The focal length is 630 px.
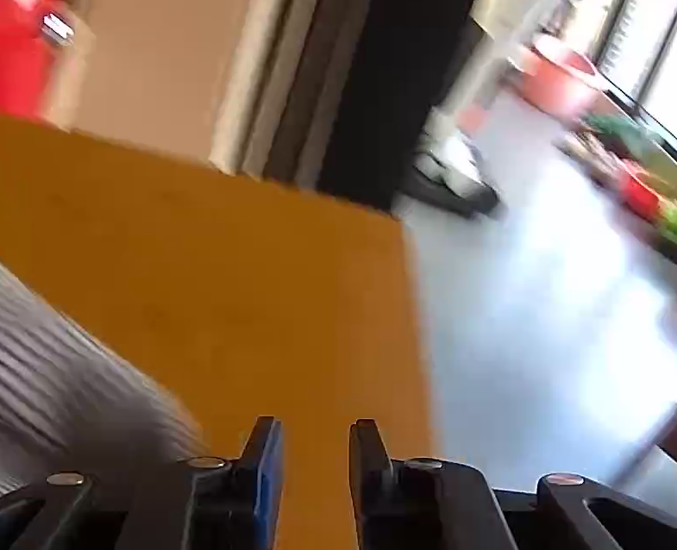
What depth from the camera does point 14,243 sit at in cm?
23.9

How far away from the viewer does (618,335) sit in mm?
1507

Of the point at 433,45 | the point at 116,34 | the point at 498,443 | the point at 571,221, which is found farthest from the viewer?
the point at 571,221

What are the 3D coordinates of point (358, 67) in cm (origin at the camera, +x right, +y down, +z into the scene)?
(4.1, -40.9, 123.1)

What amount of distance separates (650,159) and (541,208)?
40.14 inches

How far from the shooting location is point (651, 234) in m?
2.183

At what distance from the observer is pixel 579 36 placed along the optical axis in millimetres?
3577

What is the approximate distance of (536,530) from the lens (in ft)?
0.274

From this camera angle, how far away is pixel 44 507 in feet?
0.249

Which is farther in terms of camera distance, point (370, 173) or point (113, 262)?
point (370, 173)

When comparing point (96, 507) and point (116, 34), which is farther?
point (116, 34)

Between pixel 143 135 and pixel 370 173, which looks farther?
pixel 370 173

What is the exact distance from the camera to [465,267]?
1.516m

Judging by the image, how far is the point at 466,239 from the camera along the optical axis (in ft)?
5.397

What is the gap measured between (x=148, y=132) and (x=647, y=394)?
3.861 ft

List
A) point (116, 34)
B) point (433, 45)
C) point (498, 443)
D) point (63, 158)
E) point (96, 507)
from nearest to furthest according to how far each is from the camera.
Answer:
point (96, 507) < point (63, 158) < point (116, 34) < point (498, 443) < point (433, 45)

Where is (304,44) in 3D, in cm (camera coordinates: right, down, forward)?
(-5.0, -35.6, 95.2)

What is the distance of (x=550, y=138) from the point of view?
109.41 inches

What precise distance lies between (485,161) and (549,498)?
2.210 meters

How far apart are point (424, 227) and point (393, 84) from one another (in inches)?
17.25

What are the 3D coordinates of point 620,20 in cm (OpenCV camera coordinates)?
(168.9, -151.4, 337.2)

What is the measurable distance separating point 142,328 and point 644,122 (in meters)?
3.178

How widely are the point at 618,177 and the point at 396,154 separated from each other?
58.94 inches
